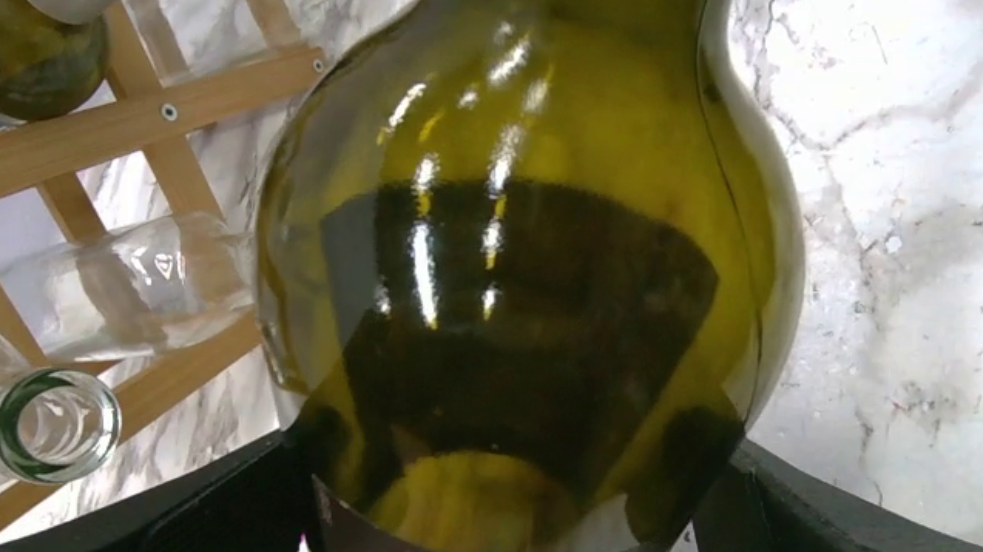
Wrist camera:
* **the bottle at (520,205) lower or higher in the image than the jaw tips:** higher
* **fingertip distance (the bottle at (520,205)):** 8.6cm
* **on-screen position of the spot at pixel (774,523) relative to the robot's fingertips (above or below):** below
